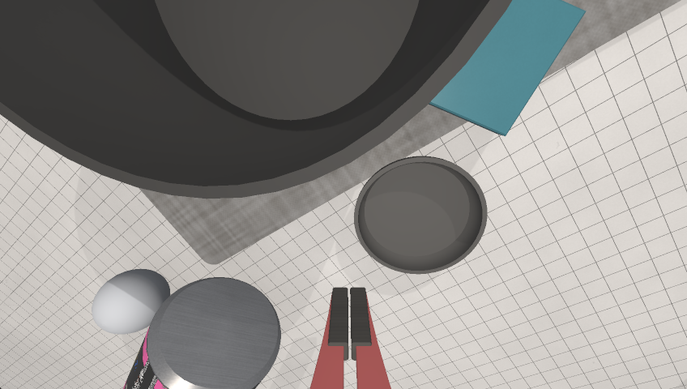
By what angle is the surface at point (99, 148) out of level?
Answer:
87°
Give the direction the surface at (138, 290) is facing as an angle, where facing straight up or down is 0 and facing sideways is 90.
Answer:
76°
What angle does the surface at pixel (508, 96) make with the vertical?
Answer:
90°
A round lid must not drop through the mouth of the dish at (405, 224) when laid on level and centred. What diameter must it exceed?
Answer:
0.07 m
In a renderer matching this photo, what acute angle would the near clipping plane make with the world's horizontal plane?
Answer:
22°
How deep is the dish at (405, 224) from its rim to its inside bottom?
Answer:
0.01 m
